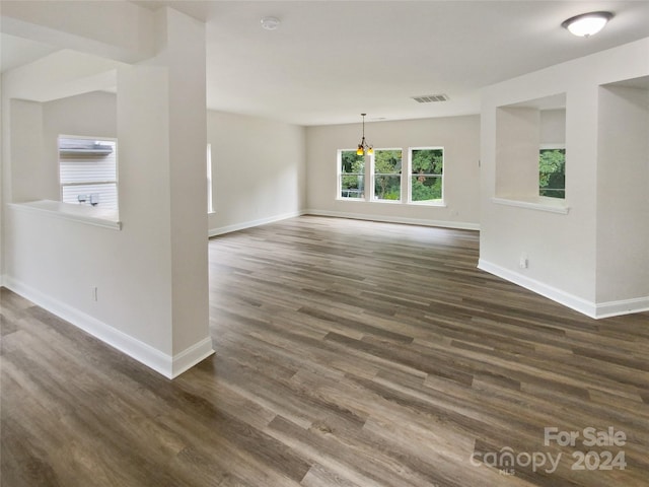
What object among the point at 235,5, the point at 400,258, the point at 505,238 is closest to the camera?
the point at 235,5

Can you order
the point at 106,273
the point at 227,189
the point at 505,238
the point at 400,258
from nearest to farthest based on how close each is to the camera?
the point at 106,273 → the point at 505,238 → the point at 400,258 → the point at 227,189

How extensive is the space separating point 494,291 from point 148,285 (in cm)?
376

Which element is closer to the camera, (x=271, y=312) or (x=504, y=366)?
(x=504, y=366)

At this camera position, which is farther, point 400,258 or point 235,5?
point 400,258

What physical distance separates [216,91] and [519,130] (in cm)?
441

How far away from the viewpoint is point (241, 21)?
9.33ft

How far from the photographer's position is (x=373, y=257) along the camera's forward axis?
6.15 meters

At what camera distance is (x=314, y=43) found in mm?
3346

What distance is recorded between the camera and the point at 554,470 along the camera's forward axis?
1824 millimetres

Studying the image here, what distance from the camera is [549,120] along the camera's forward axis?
7.09 meters

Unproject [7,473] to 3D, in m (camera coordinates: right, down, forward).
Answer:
(-1.54, 1.12, 1.79)

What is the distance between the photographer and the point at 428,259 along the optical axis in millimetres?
6023

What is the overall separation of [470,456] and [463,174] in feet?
25.3

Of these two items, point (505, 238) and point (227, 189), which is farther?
point (227, 189)

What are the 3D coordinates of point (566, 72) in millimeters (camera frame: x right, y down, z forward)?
(2557, -1806, 3895)

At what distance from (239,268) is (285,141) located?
18.2 ft

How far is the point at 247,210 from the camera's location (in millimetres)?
8945

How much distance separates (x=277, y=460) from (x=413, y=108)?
6.85 meters

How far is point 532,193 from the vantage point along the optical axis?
5281 mm

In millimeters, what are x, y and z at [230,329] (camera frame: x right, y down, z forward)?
(-863, 789, 3391)

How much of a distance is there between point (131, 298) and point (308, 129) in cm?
884

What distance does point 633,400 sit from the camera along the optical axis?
235cm
